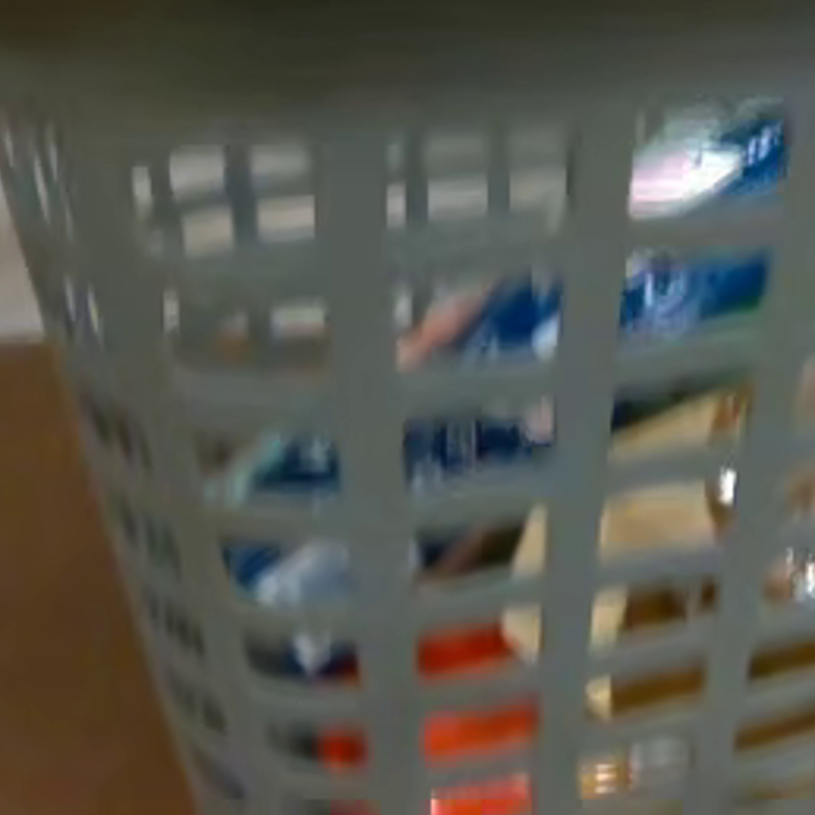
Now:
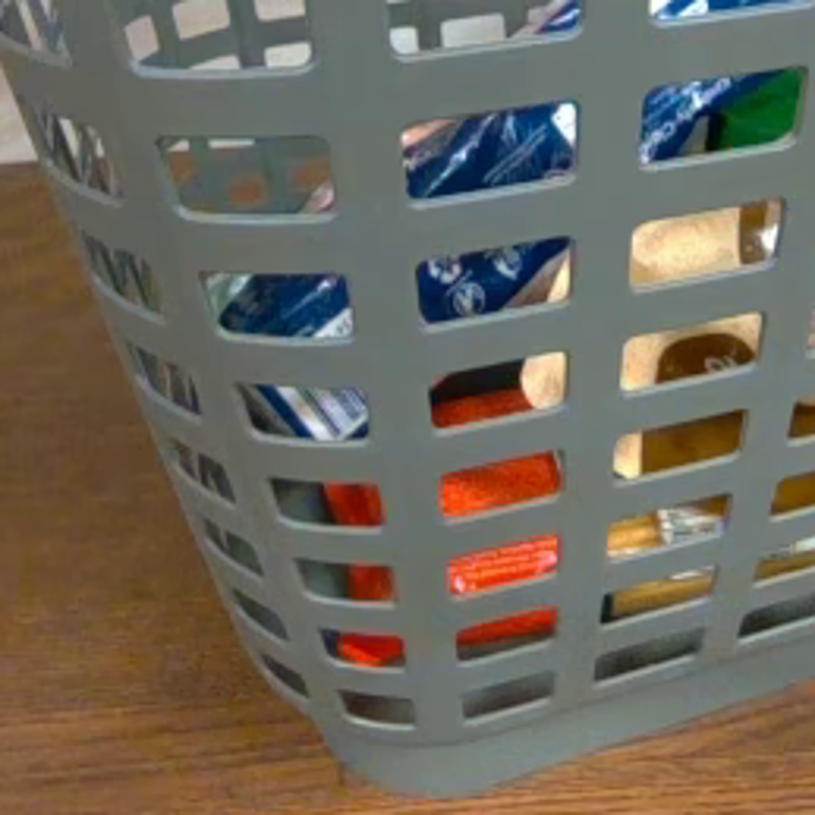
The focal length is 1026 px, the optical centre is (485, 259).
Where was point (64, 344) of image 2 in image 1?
[49, 533]
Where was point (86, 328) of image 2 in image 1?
[72, 517]
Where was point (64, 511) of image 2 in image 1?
[42, 713]
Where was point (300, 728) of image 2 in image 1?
out of view
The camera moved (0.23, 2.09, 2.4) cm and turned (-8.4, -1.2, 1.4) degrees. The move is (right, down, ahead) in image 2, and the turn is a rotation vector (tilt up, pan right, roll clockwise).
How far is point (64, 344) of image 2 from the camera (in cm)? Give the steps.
Match in image 1: (49, 533)
Lens distortion: small
Without the rotation = (49, 533) rotated by (8.4, 1.2, -1.4) degrees = (91, 385)
Parallax in y = 385 - 344 = 41 px
Pixels from centre = 385 - 259 = 126 px
Depth = (focal length · move down - pixels from centre · move ahead) / parallax = (1026 · 2.09 - 126 · 2.4) / 41 = (2144.34 - 302.4) / 41 = 1841.94 / 41 = 44.9 cm
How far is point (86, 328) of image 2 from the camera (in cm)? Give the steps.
Match in image 1: (72, 517)
Lens distortion: small
Without the rotation = (72, 517) rotated by (8.4, 1.2, -1.4) degrees = (111, 370)
Parallax in y = 370 - 328 = 42 px
Pixels from centre = 370 - 259 = 111 px
Depth = (focal length · move down - pixels from centre · move ahead) / parallax = (1026 · 2.09 - 111 · 2.4) / 42 = (2144.34 - 266.4) / 42 = 1877.94 / 42 = 44.7 cm
